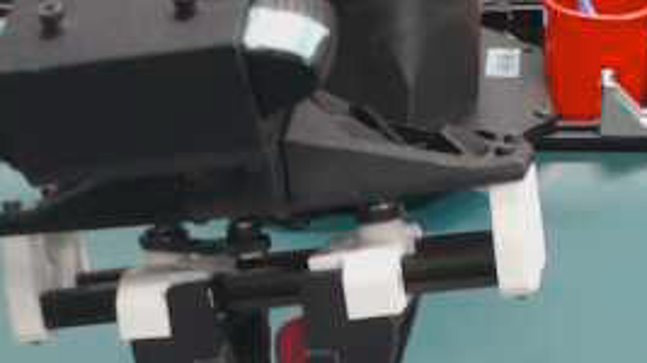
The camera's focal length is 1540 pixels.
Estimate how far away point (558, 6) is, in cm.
84.8
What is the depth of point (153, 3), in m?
0.34
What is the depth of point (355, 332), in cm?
40.3
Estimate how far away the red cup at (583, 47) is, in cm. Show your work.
Actual size: about 5.5 cm
Endpoints: (546, 47), (645, 47)
Size in the image = 645 - 546 = 99 px
Depth = focal length * actual size / size in the image = 1540 * 5.5 / 99 = 85.6 cm
